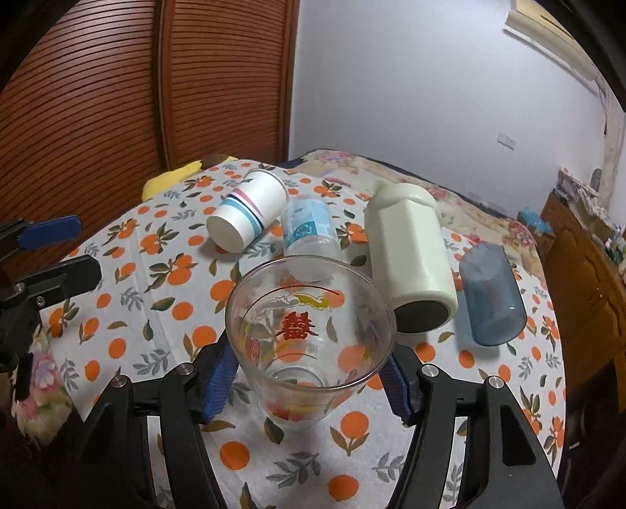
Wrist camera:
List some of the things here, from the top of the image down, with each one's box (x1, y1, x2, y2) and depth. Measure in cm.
1. yellow cloth: [142, 156, 237, 202], 49.8 cm
2. white striped paper cup: [206, 169, 288, 253], 24.9 cm
3. clear plastic bottle: [281, 194, 343, 261], 21.3 cm
4. blue-gray plastic cup: [459, 243, 527, 346], 16.2 cm

